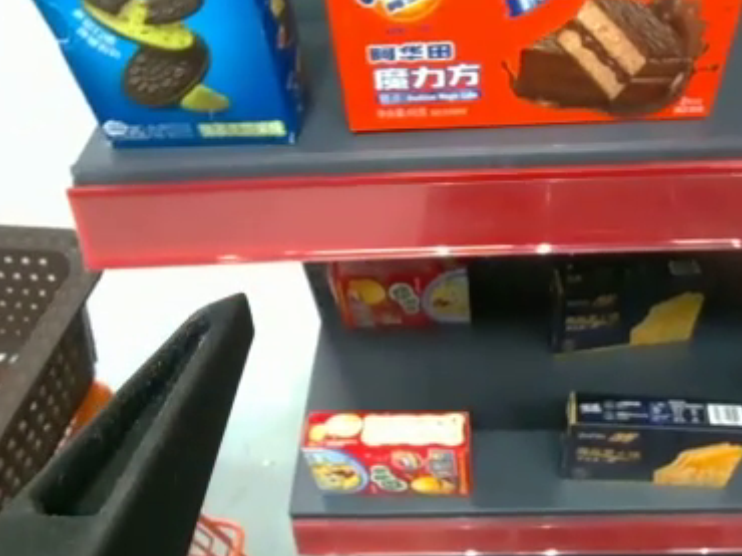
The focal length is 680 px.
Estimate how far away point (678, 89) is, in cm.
30.5
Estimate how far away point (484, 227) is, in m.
0.316
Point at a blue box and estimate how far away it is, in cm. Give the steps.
Location: (183, 61)
Endpoints: (71, 69), (299, 69)
Apparent size = 299 - 71 = 228 px
Actual size ≈ 9.8 cm
Depth = focal length * actual size / apparent size = 680 * 9.8 / 228 = 29.2 cm
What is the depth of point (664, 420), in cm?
59.9
